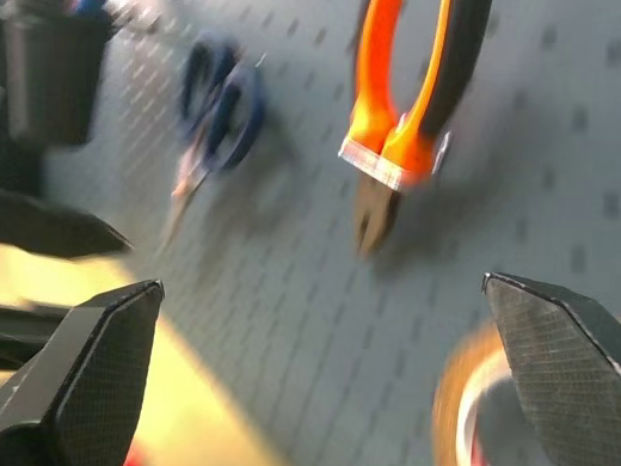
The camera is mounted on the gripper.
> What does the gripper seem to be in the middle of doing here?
Reaching toward hanging tools
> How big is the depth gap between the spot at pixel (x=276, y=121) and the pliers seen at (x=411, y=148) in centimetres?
approximately 10.6 cm
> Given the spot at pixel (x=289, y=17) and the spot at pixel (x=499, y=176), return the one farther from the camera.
the spot at pixel (x=289, y=17)
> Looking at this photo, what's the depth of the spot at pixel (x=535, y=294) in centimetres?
approximately 8.9 cm
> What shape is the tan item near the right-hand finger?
It is round, like a ring.
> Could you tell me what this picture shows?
A gripper's two dark fingers are in front of a grey perforated board with orange and black pliers, blue-handled scissors and a roll of tape.
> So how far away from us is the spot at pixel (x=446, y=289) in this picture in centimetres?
approximately 23.3 cm
